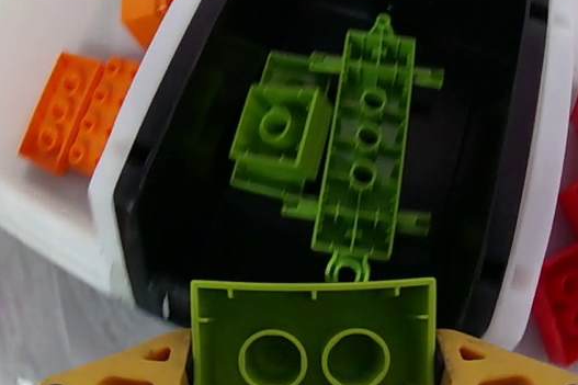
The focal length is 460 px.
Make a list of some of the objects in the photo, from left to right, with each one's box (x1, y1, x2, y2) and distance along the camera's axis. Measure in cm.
orange toy brick: [20, 53, 103, 175], 21.9 cm
orange toy brick: [68, 58, 139, 177], 21.4 cm

